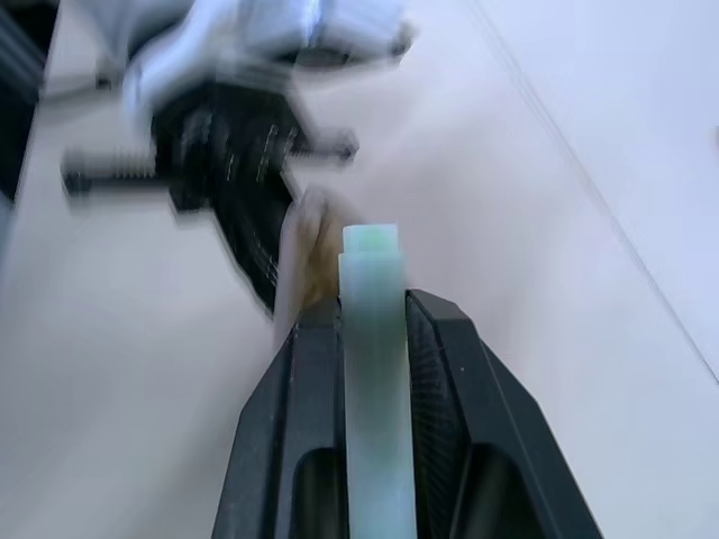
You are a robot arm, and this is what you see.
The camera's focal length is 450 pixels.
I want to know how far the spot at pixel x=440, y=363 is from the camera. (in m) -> Close to 0.069 metres.
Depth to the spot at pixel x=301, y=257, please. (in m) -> It's 0.123 metres away.
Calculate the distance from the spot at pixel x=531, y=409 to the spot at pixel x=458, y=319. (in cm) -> It comes to 1.9 centimetres.
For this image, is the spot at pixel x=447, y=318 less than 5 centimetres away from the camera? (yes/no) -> no
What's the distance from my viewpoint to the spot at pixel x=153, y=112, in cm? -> Looks like 16.2 centimetres.
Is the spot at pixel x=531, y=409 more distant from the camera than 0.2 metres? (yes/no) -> no
